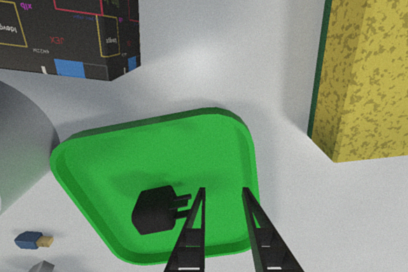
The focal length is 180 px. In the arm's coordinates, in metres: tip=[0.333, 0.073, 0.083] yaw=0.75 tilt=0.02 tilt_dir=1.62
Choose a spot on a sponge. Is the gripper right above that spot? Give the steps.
Sponge: pixel (376, 58)
Spot straight below the gripper: (219, 151)
Gap right in the picture: about 0.074 m
Gap up in the picture: about 0.078 m
Picture right, in the arm's axes = (cos(yaw), sin(yaw)) = (cos(0.75), sin(0.75)) = (0.732, 0.682)
Picture up, in the arm's axes = (-sin(yaw), cos(yaw)) = (-0.682, 0.732)
Move = gap right * picture right + gap up * picture up = 0.074 * (0.732, 0.682) + 0.078 * (-0.682, 0.732) = (0.001, 0.108) m
Goal = tip + move = (0.333, 0.073) + (0.001, 0.108) = (0.334, 0.181) m
Distance to move = sqrt(0.001^2 + 0.108^2) = 0.108 m
Lined up (within 0.02 m)? 0.108 >= 0.02, so no
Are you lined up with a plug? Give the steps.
Plug: pixel (158, 210)
Spot straight below the gripper: (219, 151)
Gap right in the picture: about -0.048 m
Gap up in the picture: about -0.034 m
Picture right, in the arm's axes = (cos(yaw), sin(yaw)) = (cos(0.75), sin(0.75)) = (0.732, 0.682)
Picture up, in the arm's axes = (-sin(yaw), cos(yaw)) = (-0.682, 0.732)
Move = gap right * picture right + gap up * picture up = -0.048 * (0.732, 0.682) + (-0.034) * (-0.682, 0.732) = (-0.012, -0.058) m
Goal = tip + move = (0.333, 0.073) + (-0.012, -0.058) = (0.321, 0.015) m
Distance to move = sqrt((-0.012)^2 + (-0.058)^2) = 0.059 m
Lined up (within 0.02 m)? 0.059 >= 0.02, so no
